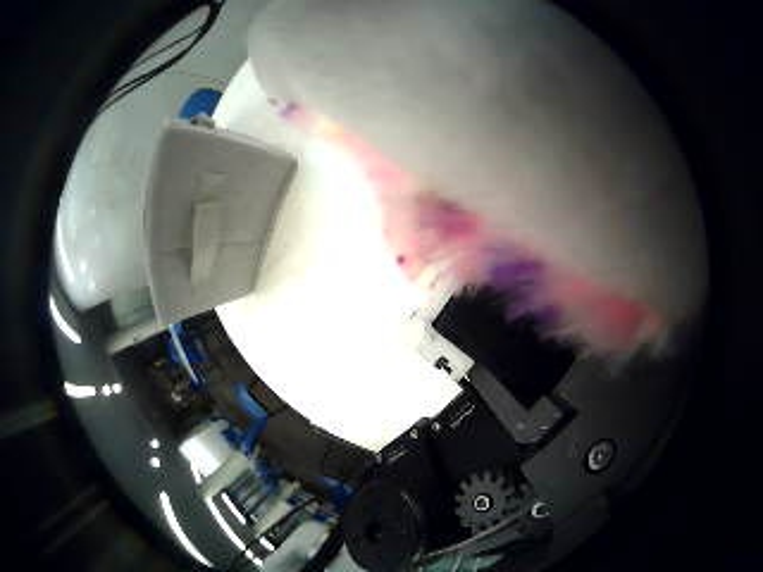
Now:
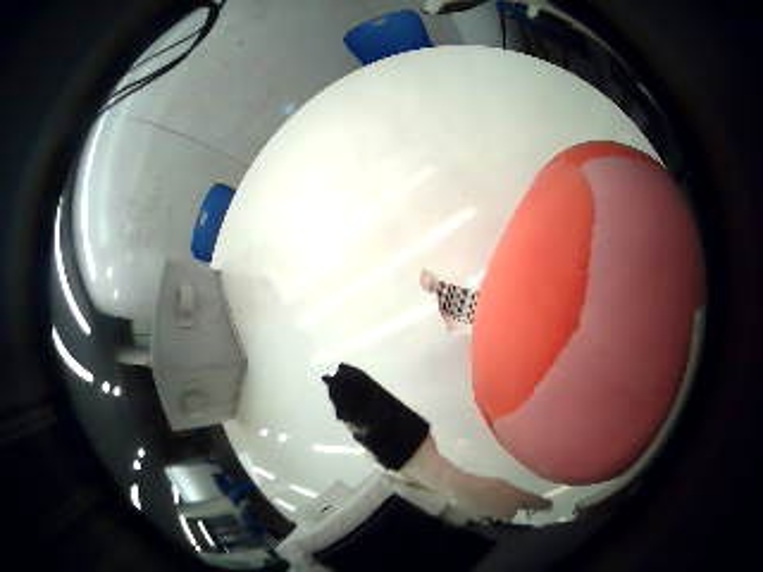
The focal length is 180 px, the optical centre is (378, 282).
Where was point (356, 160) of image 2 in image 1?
out of view
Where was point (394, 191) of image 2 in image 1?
out of view
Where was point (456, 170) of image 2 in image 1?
out of view
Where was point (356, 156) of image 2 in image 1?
out of view
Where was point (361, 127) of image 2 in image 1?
out of view
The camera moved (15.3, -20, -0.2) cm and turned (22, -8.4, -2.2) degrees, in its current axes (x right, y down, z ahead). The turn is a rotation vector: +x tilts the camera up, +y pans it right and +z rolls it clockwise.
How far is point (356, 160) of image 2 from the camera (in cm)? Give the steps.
Match in image 1: out of view, so can't triangulate
Estimated depth ~ 16.9 cm
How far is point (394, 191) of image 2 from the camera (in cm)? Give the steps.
Match in image 1: out of view, so can't triangulate
Estimated depth ~ 13.9 cm
